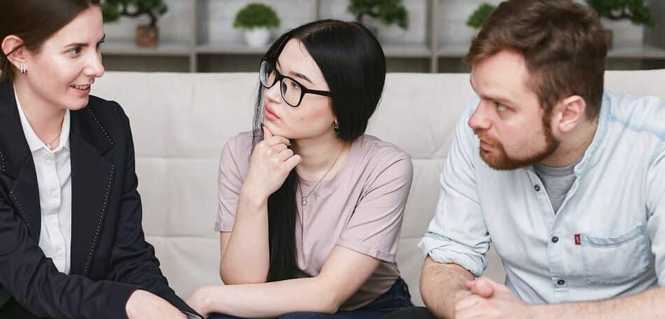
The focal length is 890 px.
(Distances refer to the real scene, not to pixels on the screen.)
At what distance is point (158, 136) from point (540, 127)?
1068mm

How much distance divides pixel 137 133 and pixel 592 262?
3.83 feet

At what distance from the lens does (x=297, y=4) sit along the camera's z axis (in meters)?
4.05

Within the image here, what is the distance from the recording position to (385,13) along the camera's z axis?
379cm

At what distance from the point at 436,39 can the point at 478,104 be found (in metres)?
2.14

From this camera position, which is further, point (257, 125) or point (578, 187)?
point (257, 125)

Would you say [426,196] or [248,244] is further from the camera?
[426,196]

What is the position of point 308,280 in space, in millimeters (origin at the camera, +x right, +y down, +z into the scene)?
(-47, 237, 1746)

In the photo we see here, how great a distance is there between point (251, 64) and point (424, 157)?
1998 mm

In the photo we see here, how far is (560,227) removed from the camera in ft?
5.35

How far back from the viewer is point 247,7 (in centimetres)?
379

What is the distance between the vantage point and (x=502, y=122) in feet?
4.98

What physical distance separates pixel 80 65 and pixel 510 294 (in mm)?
881

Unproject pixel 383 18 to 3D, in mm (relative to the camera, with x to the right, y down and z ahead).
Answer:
(219, -603, 3786)

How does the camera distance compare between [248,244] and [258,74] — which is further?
[258,74]

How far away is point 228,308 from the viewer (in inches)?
67.9

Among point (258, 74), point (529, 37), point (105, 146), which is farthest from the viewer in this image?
point (258, 74)

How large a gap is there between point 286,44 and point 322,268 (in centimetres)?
46

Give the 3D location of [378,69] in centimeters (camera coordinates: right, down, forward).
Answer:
(10, -19, 185)

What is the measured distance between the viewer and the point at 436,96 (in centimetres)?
223

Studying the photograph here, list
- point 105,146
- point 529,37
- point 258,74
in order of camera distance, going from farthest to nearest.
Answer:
point 258,74 > point 105,146 > point 529,37

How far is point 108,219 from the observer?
5.80 ft

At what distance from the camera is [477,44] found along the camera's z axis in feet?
4.96
